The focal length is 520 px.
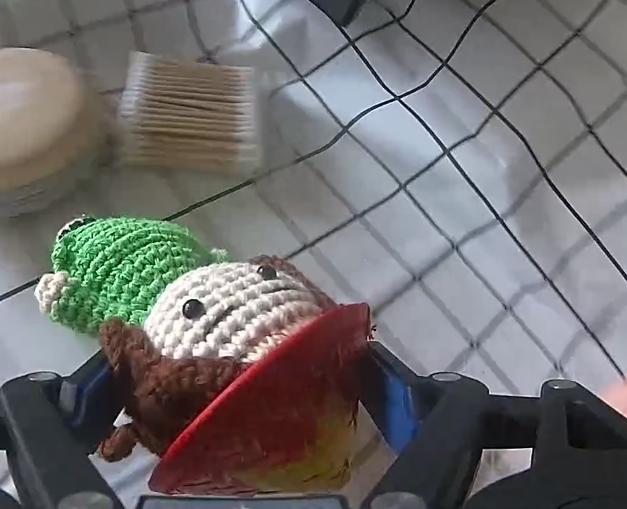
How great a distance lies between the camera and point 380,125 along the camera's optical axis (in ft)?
0.971

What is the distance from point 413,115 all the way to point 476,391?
0.225m

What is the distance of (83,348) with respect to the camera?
198mm

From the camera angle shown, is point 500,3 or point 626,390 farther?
point 500,3

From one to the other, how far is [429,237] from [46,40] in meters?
0.249

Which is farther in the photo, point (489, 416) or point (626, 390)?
point (626, 390)

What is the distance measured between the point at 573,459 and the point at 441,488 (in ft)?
0.068

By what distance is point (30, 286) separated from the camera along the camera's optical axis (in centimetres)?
20.5

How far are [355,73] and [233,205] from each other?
11.3 centimetres

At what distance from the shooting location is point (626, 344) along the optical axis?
0.282 meters

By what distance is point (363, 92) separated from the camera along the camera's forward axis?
302mm

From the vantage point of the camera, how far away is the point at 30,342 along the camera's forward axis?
0.191 metres

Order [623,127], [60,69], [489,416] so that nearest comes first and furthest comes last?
[489,416] < [60,69] < [623,127]

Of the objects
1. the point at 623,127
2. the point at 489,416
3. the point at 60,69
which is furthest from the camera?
the point at 623,127

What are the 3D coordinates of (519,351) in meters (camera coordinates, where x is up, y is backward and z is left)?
(-0.054, -0.273, -0.114)

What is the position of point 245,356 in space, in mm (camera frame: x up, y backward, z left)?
(-22, -110, 14)

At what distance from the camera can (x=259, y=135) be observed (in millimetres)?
272

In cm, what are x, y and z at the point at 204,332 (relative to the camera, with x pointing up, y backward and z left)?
(-1.7, -11.4, 2.4)

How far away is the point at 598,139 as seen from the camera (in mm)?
262

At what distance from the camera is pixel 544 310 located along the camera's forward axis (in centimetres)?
29.0

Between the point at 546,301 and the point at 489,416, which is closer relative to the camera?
the point at 489,416

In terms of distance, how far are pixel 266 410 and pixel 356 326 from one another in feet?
0.093
